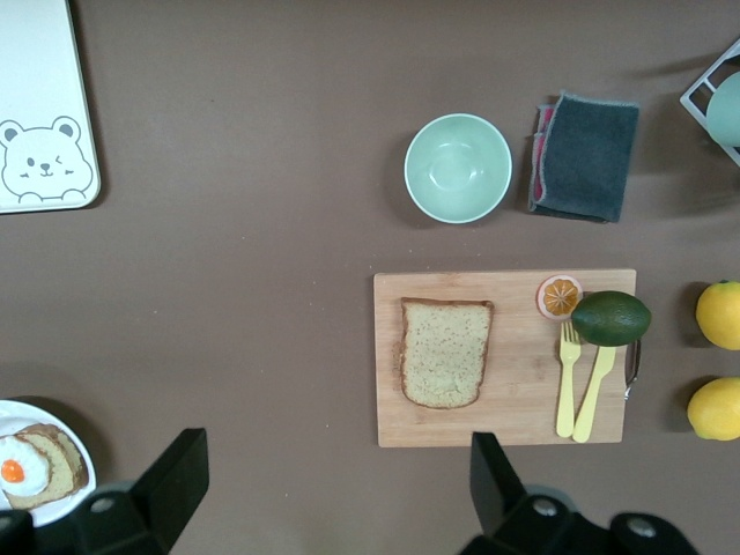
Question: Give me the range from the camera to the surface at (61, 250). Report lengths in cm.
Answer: 58.4

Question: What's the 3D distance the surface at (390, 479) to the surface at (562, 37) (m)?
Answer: 0.610

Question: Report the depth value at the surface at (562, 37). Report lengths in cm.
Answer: 52.1

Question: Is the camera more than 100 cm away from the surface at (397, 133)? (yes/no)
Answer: no

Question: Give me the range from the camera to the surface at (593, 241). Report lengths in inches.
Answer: 22.1

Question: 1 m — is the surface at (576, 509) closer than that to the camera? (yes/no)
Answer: yes

